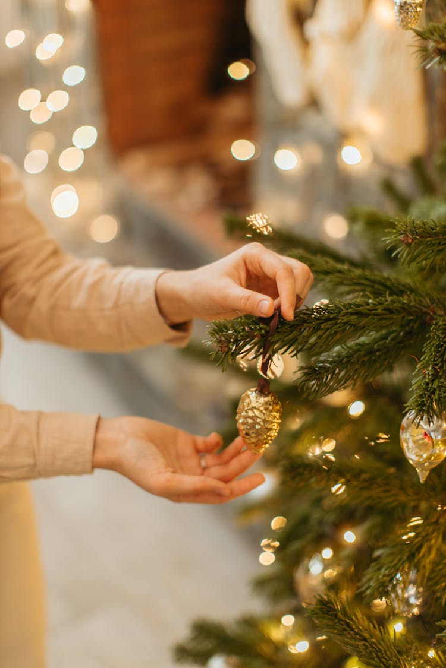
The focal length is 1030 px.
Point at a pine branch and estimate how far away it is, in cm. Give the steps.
Location: (317, 327)
Edge pixels: (214, 345), (429, 309)
Size in the image = √((429 - 214)² + (345 - 309)²) = 218 px
Real size ≈ 21.7 cm
Depth = focal length × real size / size in the image = 1030 × 21.7 / 218 = 102.5 cm
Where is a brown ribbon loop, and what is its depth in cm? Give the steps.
Location: (267, 354)
Edge pixels: (261, 393), (278, 306)
Size in the image = √((278 - 261)² + (393 - 306)²) = 89 px
Real size ≈ 8.9 cm
Depth = focal length × real size / size in the image = 1030 × 8.9 / 89 = 103.0 cm
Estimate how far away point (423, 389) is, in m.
0.960
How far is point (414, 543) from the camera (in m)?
1.041
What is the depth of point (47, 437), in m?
1.192
